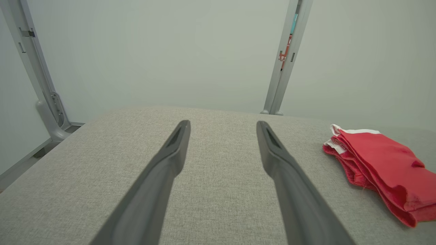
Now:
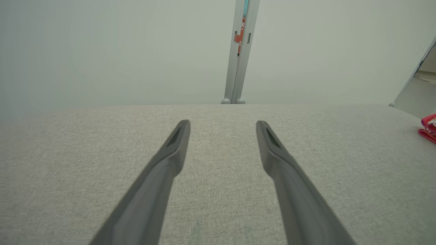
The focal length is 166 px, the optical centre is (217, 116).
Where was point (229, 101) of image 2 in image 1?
[267, 112]
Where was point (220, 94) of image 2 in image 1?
[260, 106]
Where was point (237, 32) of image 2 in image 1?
[282, 52]
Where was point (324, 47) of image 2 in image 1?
[369, 68]
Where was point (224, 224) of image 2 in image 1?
[272, 198]
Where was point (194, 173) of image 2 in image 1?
[248, 162]
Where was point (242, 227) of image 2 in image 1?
hidden
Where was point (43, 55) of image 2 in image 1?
[122, 62]
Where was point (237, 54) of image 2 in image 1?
[281, 69]
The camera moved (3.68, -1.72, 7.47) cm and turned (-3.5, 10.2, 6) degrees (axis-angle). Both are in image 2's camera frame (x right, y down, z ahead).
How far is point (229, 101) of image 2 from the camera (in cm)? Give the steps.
Match in image 1: (267, 112)
Lens distortion: small
With the camera's turn undone = (267, 112) rotated by (3.5, -10.2, -6) degrees = (235, 99)
Shift in x = 235 - 229 = 6 px, too small to triangulate
Depth by eye ≈ 72.4 cm
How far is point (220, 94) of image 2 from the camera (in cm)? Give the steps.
Match in image 1: (260, 106)
Lens distortion: small
With the camera's turn undone = (260, 106) rotated by (3.5, -10.2, -6) degrees = (228, 93)
Shift in x = 228 - 220 = 8 px, too small to triangulate
Depth by eye ≈ 70.2 cm
